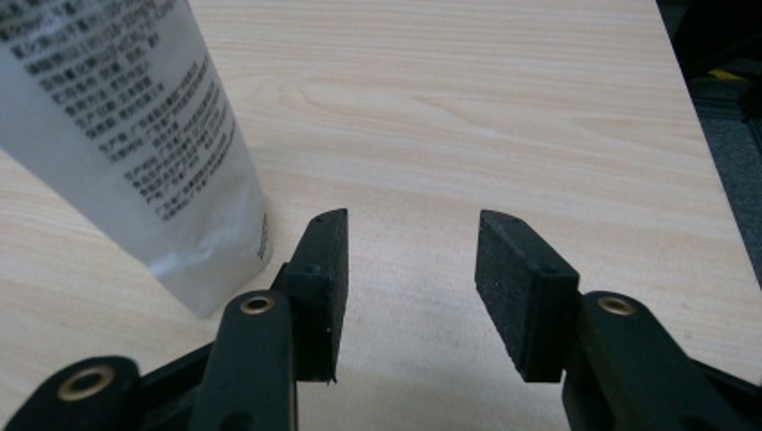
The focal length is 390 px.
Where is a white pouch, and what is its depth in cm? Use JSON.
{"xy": [119, 128], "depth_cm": 8.9}
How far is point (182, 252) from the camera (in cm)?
11.8
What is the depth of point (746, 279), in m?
0.142
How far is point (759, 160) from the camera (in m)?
0.863
